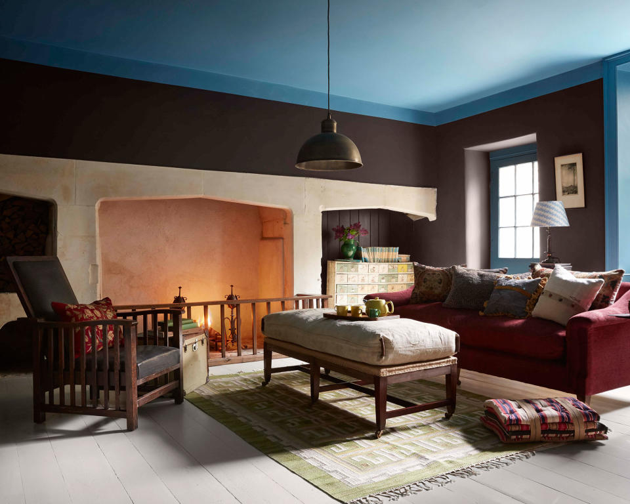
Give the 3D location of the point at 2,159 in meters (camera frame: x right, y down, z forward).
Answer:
(-3.01, -0.90, 5.12)

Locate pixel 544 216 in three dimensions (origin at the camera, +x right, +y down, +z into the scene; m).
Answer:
(2.46, -0.38, 5.68)

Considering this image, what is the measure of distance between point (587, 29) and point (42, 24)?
503 cm

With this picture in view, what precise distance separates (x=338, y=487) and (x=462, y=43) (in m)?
4.44

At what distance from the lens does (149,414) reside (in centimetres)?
366

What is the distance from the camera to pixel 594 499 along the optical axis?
2.34m

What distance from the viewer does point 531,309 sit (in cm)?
421

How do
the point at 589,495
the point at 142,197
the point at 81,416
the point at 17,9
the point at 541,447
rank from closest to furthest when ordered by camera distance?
the point at 589,495
the point at 541,447
the point at 81,416
the point at 17,9
the point at 142,197

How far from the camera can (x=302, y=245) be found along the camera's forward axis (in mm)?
6711

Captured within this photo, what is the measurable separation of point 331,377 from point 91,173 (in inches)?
130

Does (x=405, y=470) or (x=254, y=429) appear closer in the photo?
(x=405, y=470)

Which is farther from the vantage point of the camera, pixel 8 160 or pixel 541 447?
pixel 8 160

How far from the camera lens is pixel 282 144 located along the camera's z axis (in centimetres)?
662

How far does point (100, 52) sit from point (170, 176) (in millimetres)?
1442

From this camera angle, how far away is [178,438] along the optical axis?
319cm

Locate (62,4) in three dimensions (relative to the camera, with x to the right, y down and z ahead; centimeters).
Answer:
(-211, -207, 443)

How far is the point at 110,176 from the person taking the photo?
5609mm

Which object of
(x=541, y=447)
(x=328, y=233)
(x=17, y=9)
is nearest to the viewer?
(x=541, y=447)

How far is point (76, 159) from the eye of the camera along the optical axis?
5465 mm

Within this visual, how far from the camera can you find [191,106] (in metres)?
6.05

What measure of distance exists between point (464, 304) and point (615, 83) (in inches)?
119

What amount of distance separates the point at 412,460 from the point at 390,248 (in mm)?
4856
